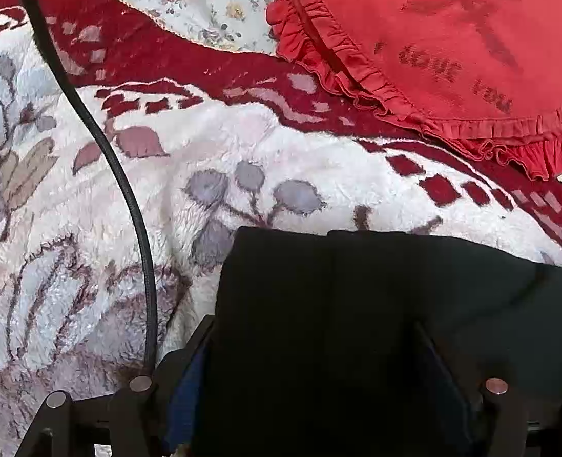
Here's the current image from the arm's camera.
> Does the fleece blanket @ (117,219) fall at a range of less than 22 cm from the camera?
yes
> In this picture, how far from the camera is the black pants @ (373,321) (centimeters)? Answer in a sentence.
Relative to the camera, the black pants @ (373,321) sits at a depth of 10.0 cm.
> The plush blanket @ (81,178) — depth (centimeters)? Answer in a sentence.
Relative to the camera, the plush blanket @ (81,178) sits at a depth of 17.7 cm.
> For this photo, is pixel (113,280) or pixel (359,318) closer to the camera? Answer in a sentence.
From the camera's viewpoint, the closer of pixel (113,280) and pixel (359,318) is pixel (359,318).
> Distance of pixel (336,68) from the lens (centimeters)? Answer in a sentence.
Pixel (336,68) appears at a camera distance of 26.1 cm.
